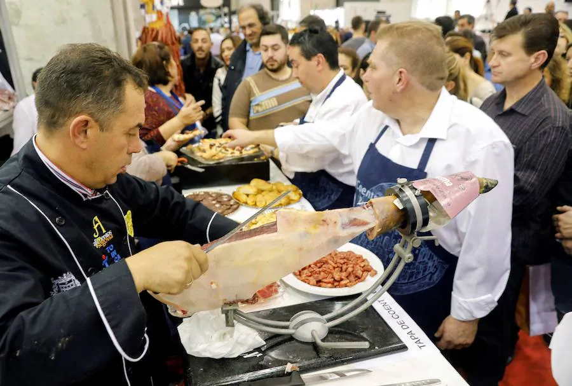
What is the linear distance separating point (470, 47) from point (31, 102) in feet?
12.0

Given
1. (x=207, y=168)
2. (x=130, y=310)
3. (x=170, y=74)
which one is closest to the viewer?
(x=130, y=310)

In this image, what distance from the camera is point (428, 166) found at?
1.83 meters

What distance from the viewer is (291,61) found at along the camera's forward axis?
3178mm

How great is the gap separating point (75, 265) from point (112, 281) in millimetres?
298

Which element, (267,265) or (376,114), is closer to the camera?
(267,265)

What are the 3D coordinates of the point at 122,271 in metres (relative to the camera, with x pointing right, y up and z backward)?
(-0.40, -0.19, -1.02)

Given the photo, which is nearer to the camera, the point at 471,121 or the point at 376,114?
the point at 471,121

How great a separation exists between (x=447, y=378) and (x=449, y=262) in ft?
2.38

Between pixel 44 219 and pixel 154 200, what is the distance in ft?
2.00

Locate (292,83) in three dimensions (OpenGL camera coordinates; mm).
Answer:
(63, 1034, -3979)

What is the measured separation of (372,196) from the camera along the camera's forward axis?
1956 mm

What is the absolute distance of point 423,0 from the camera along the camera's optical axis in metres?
14.7

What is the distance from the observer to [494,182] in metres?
1.22

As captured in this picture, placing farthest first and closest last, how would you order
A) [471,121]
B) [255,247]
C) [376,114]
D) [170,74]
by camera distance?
[170,74] > [376,114] > [471,121] > [255,247]

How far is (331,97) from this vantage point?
9.63 ft

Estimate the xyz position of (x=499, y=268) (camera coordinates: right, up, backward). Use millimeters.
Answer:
(922, -326, -1813)

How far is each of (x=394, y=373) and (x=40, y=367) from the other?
0.96 m

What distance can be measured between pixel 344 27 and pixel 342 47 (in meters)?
10.3

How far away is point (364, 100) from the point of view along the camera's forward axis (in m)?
2.92

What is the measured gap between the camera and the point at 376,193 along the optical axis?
194cm

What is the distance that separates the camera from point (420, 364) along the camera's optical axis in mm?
1332

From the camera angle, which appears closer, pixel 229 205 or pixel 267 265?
pixel 267 265
